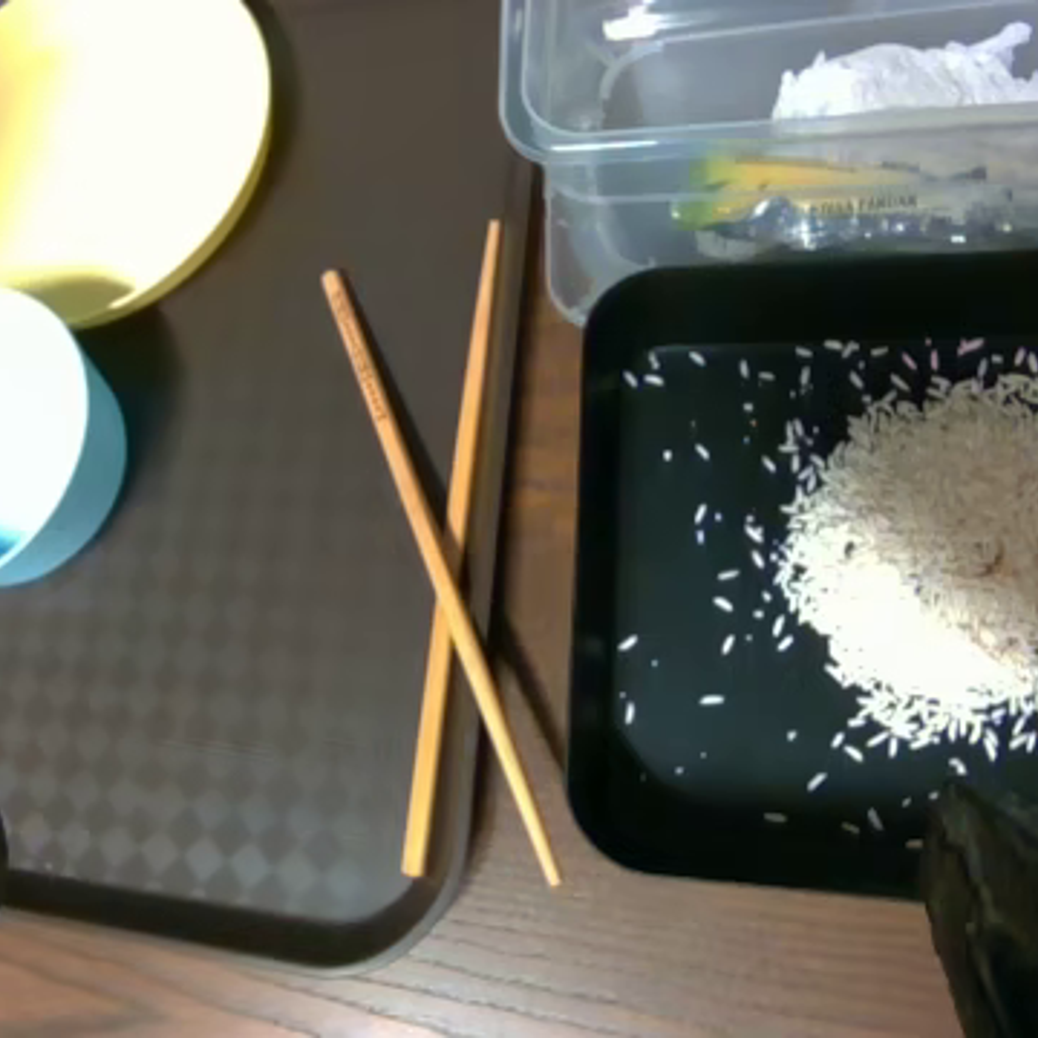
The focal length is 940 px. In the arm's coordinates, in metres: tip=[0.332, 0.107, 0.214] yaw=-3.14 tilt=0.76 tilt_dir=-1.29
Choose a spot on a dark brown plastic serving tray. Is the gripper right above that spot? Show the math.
Dark brown plastic serving tray: pixel (699, 805)
Going straight down, the gripper lands at: (622, 817)
Gap right in the image ~ 0.024 m
Gap up in the image ~ 0.004 m
Image right, in the arm's axes = (cos(yaw), sin(yaw)) = (cos(-3.14), sin(-3.14)) = (-1.000, -0.002)
Image up, in the arm's axes = (-sin(yaw), cos(yaw)) = (0.002, -1.000)
Move = gap right * image right + gap up * image up = 0.024 * (-1.000, -0.002) + 0.004 * (0.002, -1.000) = (-0.024, -0.004) m
Target = tip + move = (0.332, 0.107) + (-0.024, -0.004) = (0.308, 0.103) m
Length of the move = sqrt((-0.024)**2 + (-0.004)**2) = 0.024 m
Lined up (within 0.02 m)? 0.024 >= 0.02, so no
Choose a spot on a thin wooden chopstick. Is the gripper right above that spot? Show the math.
Thin wooden chopstick: pixel (410, 491)
Going straight down, the gripper lands at: (622, 817)
Gap right in the image ~ -0.069 m
Gap up in the image ~ 0.110 m
Image right, in the arm's axes = (cos(yaw), sin(yaw)) = (cos(-3.14), sin(-3.14)) = (-1.000, -0.002)
Image up, in the arm's axes = (-sin(yaw), cos(yaw)) = (0.002, -1.000)
Move = gap right * image right + gap up * image up = -0.069 * (-1.000, -0.002) + 0.110 * (0.002, -1.000) = (0.069, -0.110) m
Target = tip + move = (0.332, 0.107) + (0.069, -0.110) = (0.401, -0.003) m
Length of the move = sqrt(0.069**2 + (-0.110)**2) = 0.130 m
Lined up (within 0.02 m)? 0.130 >= 0.02, so no
